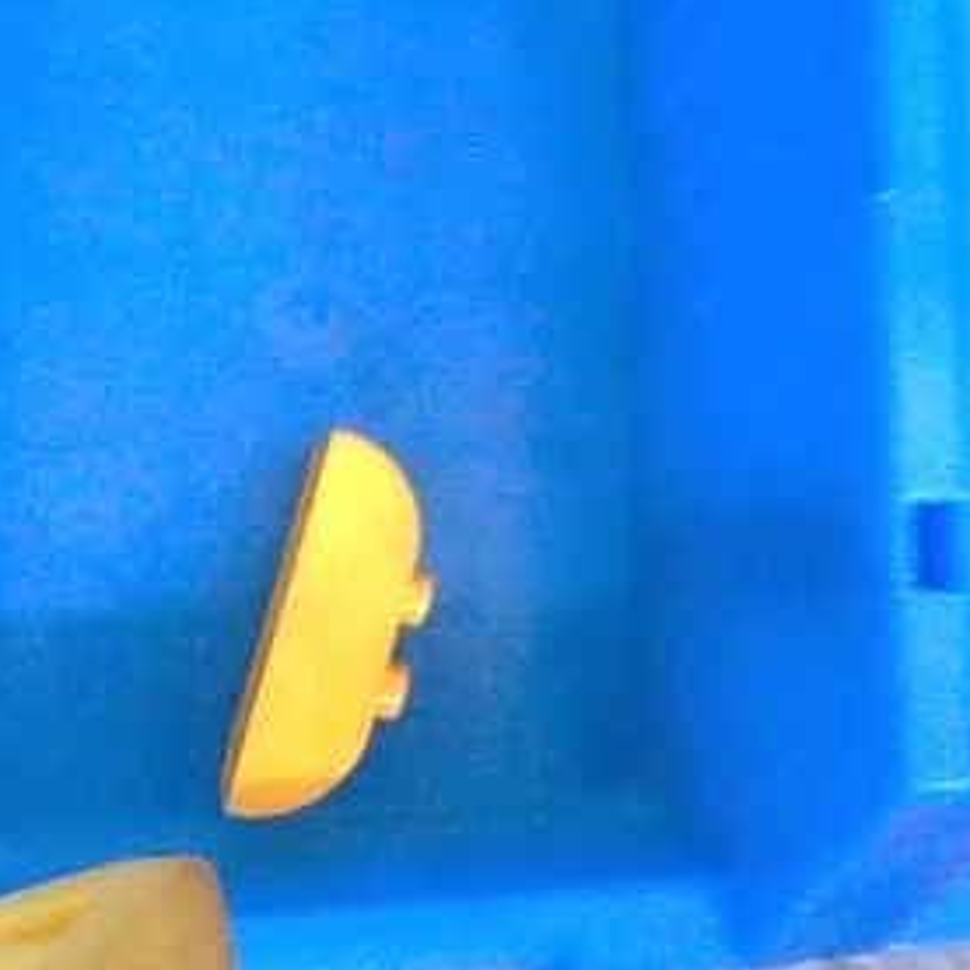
(1) Is a finger opening of 0.01 meters too small for the orange curved lego seen at (x=327, y=677)?
[A] No
[B] Yes
Solution: B
(2) Which way should someone move the orange curved lego seen at (x=327, y=677) so it appears centred left-to-right in the photo, with the camera unchanged?
[A] left
[B] right
Solution: B
